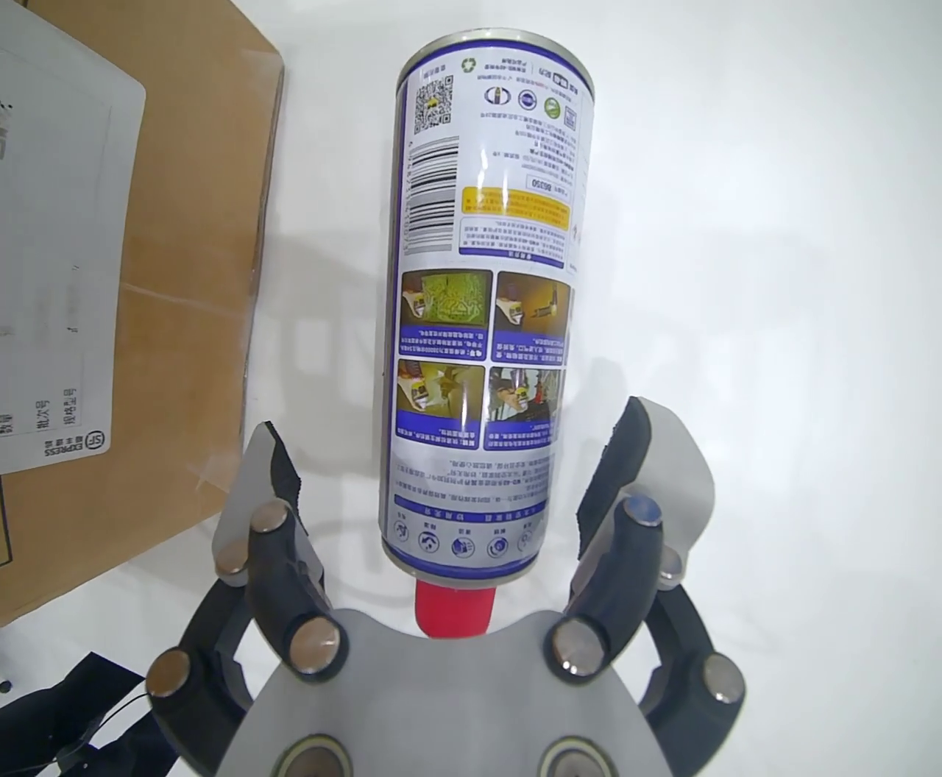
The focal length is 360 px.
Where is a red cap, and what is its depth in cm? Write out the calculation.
Position in the image: (452, 605)
Edges: (415, 608), (491, 615)
Apparent size = √((491 − 415)² + (615 − 608)²) = 76 px
Actual size ≈ 3.1 cm
Distance = focal length × actual size ÷ apparent size = 360 × 3.1 ÷ 76 = 14.7 cm
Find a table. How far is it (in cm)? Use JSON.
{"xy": [773, 296], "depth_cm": 13.8}
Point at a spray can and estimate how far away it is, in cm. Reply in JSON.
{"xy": [483, 296], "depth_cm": 9.9}
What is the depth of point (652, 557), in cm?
6.9
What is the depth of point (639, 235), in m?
0.15
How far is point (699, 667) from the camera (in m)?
0.07
